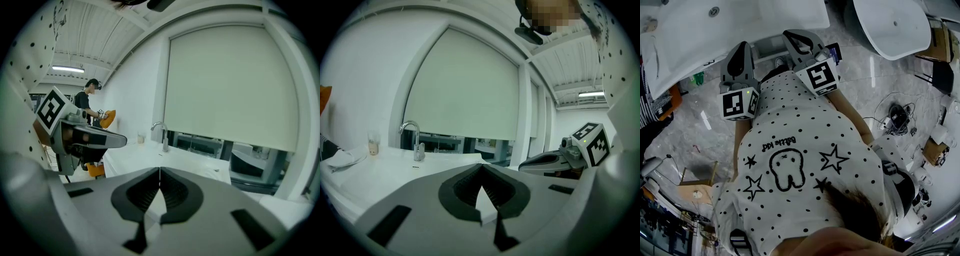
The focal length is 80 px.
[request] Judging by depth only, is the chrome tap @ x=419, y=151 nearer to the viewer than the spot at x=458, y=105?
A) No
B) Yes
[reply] B) Yes
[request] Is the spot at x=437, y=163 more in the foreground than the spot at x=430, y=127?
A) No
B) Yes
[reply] B) Yes
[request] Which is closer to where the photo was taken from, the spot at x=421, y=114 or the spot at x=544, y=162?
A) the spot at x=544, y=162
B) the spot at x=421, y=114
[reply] A) the spot at x=544, y=162
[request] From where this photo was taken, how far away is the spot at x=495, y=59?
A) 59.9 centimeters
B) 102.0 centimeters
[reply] B) 102.0 centimeters
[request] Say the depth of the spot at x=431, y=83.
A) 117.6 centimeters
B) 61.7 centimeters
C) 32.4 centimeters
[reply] B) 61.7 centimeters
